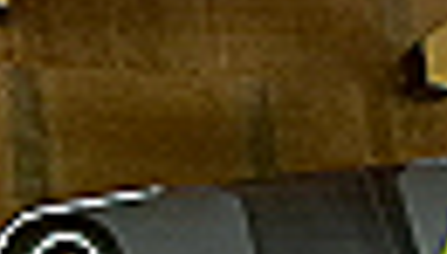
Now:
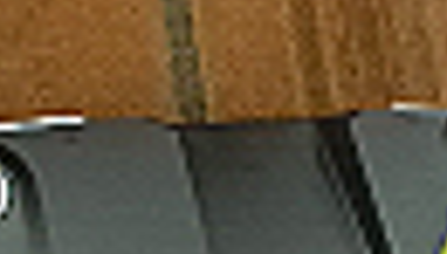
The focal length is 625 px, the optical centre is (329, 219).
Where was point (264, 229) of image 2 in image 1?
out of view
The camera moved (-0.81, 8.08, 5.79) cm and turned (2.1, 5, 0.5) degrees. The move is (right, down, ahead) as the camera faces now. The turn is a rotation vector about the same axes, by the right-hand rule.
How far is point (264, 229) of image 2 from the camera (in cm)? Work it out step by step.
In image 1: out of view, so can't triangulate
Depth ≈ 59.8 cm
